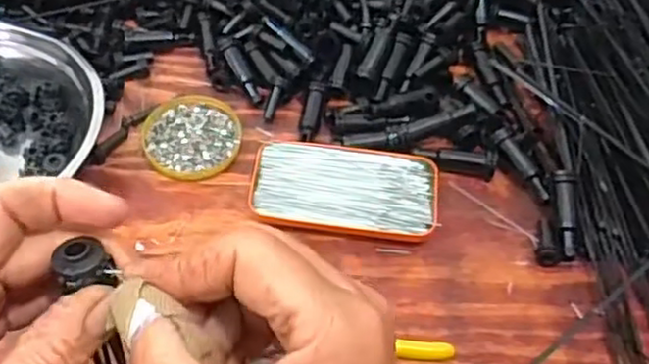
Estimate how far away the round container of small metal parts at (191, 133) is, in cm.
59.2
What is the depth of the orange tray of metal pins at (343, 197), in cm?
54.8
